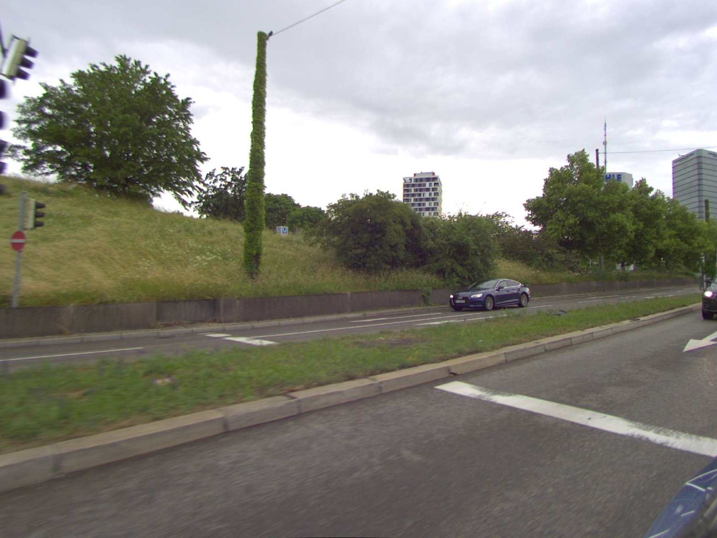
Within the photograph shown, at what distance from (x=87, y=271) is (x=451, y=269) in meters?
16.9

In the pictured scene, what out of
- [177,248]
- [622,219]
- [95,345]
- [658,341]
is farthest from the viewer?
[622,219]

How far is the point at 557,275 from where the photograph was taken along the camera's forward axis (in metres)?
31.9

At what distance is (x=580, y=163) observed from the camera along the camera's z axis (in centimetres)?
3831

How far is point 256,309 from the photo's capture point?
15.9 meters

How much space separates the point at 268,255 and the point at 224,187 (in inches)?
1385

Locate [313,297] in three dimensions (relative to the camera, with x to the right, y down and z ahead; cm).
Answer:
(-179, 107, 1752)

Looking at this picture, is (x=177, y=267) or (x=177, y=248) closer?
(x=177, y=267)

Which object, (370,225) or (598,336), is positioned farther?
(370,225)

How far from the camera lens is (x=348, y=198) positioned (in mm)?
23437

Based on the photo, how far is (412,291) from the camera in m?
21.3

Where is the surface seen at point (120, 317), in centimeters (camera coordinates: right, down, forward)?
(-727, 141, 1336)

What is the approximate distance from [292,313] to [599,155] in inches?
1483

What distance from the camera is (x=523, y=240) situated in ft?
115

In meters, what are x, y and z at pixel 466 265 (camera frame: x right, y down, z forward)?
(5.76, -0.18, 24.12)

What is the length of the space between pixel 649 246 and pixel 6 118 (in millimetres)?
49217

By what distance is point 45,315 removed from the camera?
40.5ft

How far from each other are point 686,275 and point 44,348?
62.2 meters

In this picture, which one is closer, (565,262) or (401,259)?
(401,259)

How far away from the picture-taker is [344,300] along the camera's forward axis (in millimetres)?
18448

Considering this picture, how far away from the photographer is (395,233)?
2094cm

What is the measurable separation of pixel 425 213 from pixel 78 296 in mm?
20375

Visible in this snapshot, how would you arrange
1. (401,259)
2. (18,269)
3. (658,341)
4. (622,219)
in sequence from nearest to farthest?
(658,341) < (18,269) < (401,259) < (622,219)
